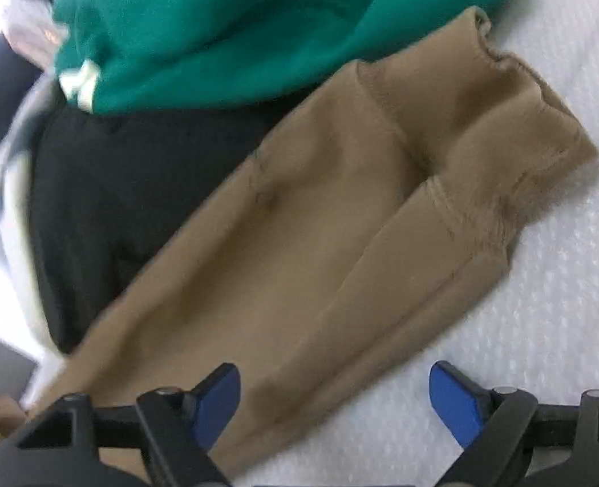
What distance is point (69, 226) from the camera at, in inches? Roughly 12.1 inches
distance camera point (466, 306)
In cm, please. Roughly 15.3 centimetres
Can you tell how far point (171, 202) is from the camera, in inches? Roughly 11.0 inches
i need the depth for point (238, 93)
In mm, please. Roughly 237 millimetres
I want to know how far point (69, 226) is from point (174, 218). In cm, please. Roughly 10.3 centimetres
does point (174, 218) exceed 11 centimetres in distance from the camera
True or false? True
